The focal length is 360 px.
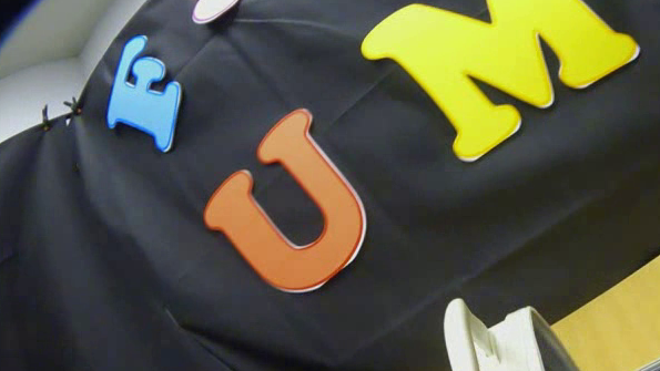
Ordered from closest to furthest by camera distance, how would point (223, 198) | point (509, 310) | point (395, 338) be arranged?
point (509, 310) → point (395, 338) → point (223, 198)

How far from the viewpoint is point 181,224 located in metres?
0.727

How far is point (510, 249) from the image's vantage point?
1.589ft

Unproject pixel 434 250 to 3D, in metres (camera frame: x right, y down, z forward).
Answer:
(0.165, 0.118, 0.538)

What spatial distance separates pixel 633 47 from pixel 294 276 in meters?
0.718

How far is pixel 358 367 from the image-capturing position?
24.67 inches

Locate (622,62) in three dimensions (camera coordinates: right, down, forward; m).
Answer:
(0.381, -0.237, 0.361)

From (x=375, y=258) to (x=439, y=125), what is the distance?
0.266 metres

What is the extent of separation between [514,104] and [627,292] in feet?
1.286

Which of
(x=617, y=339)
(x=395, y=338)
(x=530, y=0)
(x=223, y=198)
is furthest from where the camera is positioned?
(x=223, y=198)

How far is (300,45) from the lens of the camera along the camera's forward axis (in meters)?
0.571

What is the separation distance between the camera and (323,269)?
0.621 m

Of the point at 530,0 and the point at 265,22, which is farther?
the point at 265,22

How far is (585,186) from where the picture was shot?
0.420 metres

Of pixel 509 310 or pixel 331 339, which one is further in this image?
pixel 331 339

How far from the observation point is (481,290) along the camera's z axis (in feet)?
1.687

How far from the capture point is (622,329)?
13.14 inches

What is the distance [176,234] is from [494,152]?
2.117 ft

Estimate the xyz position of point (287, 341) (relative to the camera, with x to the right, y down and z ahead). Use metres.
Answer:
(-0.109, 0.346, 0.669)

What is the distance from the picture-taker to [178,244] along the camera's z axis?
0.720 meters

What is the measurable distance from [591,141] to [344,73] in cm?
39.1

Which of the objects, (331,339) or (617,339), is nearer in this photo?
(617,339)

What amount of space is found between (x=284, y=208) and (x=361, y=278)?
0.638ft
